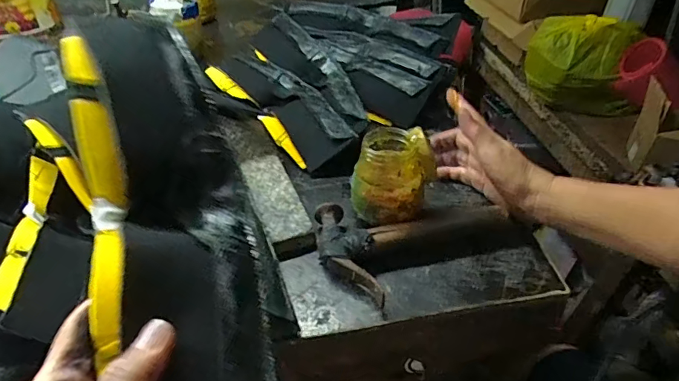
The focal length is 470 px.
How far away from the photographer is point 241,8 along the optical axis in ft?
3.257

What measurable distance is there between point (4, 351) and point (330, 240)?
251 millimetres

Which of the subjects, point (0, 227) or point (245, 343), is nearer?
point (245, 343)

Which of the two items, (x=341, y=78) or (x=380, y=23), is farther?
(x=380, y=23)

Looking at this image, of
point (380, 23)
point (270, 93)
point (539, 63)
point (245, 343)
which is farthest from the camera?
point (539, 63)

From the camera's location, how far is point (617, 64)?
993mm

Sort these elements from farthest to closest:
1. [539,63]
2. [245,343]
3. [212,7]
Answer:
1. [539,63]
2. [212,7]
3. [245,343]

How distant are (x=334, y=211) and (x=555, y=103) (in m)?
0.856

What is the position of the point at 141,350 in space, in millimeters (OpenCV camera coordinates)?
(-89, 72, 210)

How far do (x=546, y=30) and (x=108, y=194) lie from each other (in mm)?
1091

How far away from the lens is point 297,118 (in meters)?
0.583

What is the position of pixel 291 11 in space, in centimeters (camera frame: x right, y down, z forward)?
(-8.5, -31.9, 83.8)

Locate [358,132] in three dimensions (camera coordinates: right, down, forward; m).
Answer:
(0.022, -0.067, 0.546)

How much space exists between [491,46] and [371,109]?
3.075ft

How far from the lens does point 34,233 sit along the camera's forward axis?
364 mm

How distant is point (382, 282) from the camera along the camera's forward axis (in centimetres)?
42.1

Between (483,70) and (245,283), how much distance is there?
1.416 metres

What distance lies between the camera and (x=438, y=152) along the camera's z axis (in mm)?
531

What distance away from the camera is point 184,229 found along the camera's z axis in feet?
0.879

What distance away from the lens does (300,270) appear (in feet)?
1.437

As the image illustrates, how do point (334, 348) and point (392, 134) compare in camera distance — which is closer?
point (334, 348)

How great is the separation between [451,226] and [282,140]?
24.6 cm

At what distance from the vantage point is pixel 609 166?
0.998 meters
